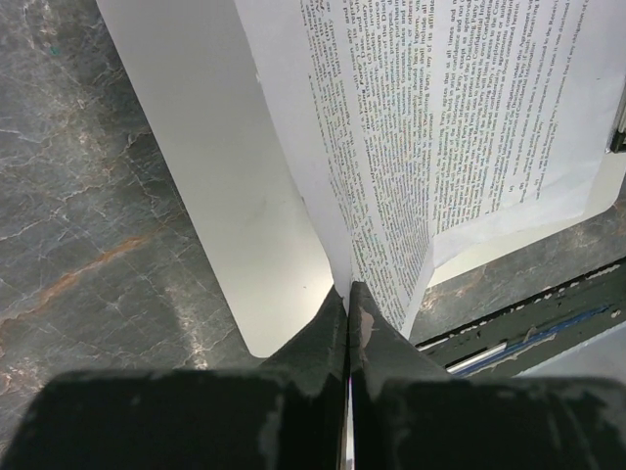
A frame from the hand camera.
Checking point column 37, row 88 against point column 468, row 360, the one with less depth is point column 37, row 88.
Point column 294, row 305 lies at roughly 26.1 cm from the camera.
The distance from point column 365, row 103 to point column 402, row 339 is 13.1 cm.
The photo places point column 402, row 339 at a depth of 9.1 cm.
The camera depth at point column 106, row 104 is 16.6 cm.
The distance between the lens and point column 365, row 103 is 19.2 cm.
